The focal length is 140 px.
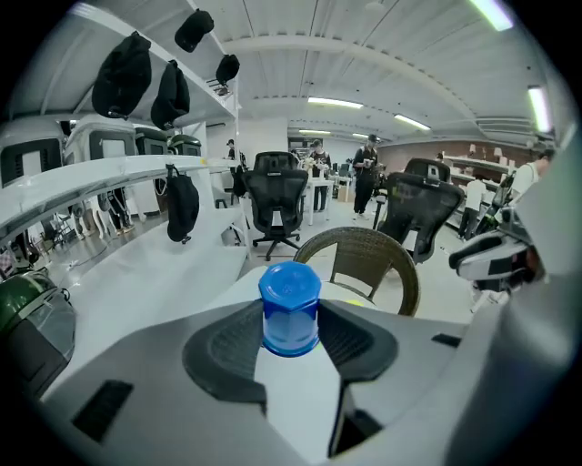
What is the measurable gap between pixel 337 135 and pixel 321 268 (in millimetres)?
5355

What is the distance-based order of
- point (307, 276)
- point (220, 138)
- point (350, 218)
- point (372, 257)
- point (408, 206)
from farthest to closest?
point (220, 138) → point (350, 218) → point (408, 206) → point (372, 257) → point (307, 276)

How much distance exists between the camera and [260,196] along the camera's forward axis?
1.145m

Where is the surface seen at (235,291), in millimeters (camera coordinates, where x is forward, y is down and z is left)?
(328, 154, 141)

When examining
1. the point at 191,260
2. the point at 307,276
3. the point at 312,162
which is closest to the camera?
the point at 307,276

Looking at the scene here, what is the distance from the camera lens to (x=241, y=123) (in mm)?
3692

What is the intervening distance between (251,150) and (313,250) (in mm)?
4659

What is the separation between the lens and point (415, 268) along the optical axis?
16.92 inches

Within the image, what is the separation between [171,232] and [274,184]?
0.795 metres

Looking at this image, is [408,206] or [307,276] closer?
[307,276]

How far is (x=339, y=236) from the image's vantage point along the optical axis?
2.267ft

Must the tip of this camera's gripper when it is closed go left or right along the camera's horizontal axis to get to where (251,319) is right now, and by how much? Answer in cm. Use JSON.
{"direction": "left", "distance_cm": 3.8}

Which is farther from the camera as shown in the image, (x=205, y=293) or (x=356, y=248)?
(x=205, y=293)

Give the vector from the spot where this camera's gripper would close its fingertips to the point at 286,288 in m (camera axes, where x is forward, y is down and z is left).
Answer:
(-0.003, -0.008, 0.011)

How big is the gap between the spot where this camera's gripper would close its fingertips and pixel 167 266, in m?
0.589

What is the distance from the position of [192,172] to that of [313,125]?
4.899 meters

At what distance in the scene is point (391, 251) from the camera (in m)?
0.544

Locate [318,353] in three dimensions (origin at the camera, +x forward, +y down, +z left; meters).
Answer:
(0.200, 0.221, -0.052)

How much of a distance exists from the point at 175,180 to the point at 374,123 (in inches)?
230.22

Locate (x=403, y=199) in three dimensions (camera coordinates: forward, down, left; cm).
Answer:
(75.2, -22.1, -75.7)

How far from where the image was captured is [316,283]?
0.110m

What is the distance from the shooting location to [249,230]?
7.132ft

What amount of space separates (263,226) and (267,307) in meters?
1.282

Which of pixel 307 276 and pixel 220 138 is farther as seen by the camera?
pixel 220 138

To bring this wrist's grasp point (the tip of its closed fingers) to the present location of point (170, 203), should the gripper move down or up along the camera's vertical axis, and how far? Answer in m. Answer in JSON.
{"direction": "up", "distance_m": 0.154}

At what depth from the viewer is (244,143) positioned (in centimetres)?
397.2

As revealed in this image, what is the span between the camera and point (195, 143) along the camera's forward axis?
838 millimetres
